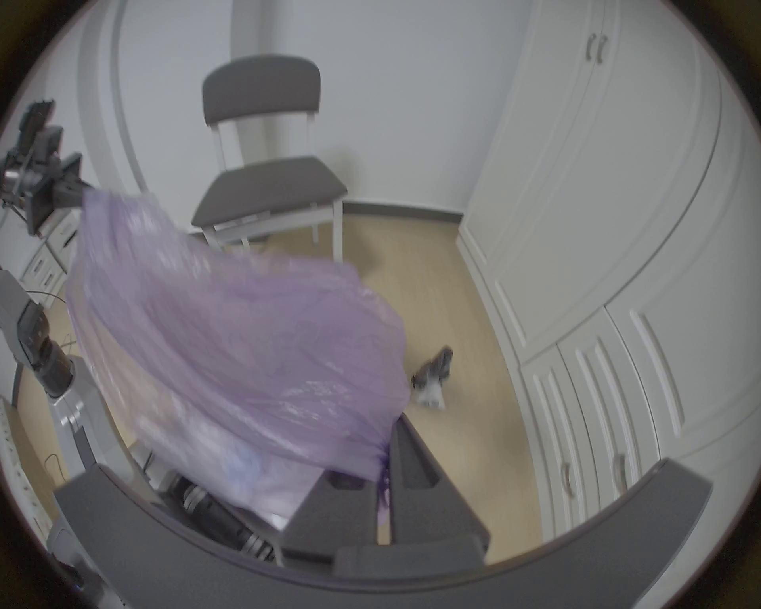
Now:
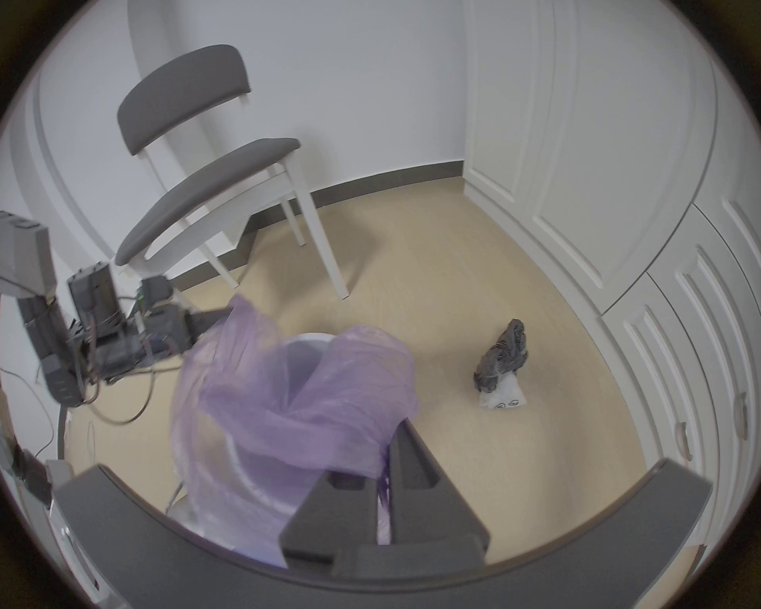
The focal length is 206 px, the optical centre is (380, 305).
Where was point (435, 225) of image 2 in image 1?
[422, 262]
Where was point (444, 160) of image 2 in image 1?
[449, 208]
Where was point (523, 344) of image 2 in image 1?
[447, 363]
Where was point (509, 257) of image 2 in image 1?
[469, 304]
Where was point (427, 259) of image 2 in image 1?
[407, 287]
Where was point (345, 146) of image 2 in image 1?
[375, 174]
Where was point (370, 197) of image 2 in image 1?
[380, 220]
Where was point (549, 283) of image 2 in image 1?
[492, 332]
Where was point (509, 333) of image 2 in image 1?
[441, 353]
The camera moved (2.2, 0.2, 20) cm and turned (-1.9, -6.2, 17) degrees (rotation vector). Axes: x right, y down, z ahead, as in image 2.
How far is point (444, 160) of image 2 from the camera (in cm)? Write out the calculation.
In image 1: (449, 208)
Lens distortion: too large to triangulate
Estimated depth ≈ 93.3 cm
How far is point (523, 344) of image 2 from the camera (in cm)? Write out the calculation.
In image 1: (447, 363)
Lens distortion: too large to triangulate
Estimated depth ≈ 31.7 cm
